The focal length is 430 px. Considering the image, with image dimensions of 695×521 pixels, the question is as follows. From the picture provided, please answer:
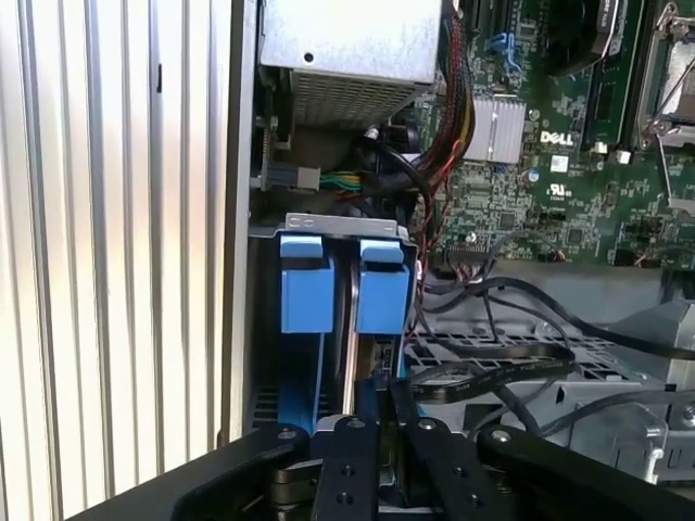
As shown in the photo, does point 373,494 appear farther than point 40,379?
No

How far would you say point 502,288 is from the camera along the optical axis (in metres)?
0.35

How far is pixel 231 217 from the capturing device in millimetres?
154

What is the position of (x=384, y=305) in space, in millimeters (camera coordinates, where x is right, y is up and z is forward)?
(16, -16, 177)

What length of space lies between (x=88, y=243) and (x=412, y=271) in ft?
0.79

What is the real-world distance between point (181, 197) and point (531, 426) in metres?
0.28

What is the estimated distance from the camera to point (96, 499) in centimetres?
32.7

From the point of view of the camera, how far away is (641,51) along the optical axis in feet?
1.00

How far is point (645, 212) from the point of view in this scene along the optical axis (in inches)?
13.32

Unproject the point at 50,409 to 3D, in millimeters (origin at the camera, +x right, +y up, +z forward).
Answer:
(-217, -105, 312)

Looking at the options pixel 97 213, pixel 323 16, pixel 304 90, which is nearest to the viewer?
pixel 323 16

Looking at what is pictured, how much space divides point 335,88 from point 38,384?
0.30 m

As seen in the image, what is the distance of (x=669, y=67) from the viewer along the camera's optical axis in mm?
315

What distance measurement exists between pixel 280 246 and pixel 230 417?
67 mm

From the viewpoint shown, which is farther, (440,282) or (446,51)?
(440,282)

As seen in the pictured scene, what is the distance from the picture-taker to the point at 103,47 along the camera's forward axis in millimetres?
280

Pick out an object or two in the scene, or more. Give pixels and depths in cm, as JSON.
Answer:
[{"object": "disk", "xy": [383, 302], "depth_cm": 17.6}]

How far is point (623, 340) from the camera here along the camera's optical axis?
0.29m
